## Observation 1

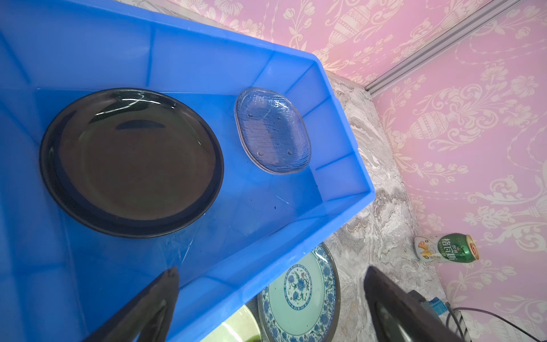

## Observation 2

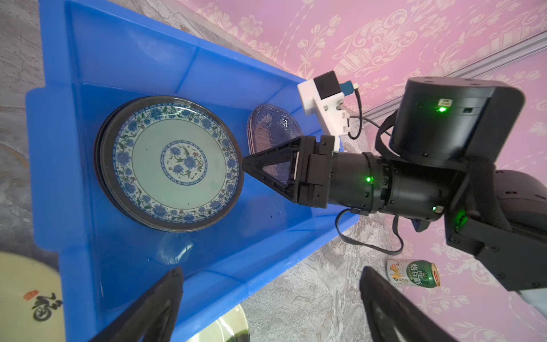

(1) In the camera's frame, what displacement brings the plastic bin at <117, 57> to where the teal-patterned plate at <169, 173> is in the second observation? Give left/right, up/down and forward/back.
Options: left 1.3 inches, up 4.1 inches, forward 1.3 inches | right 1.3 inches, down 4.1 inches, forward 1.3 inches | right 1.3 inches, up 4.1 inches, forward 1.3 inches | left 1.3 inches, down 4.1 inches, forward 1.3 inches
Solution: right 1.3 inches, down 4.1 inches, forward 1.3 inches
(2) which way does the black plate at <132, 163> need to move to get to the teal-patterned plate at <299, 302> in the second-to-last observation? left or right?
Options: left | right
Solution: right
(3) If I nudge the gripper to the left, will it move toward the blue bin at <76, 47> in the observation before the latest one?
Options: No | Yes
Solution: Yes
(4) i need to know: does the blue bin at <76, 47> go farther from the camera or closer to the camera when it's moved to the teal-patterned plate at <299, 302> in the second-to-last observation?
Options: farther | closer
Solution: farther
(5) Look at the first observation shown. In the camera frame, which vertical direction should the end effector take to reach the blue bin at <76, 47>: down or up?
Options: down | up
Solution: up
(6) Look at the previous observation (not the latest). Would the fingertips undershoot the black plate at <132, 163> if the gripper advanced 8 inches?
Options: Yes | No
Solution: No
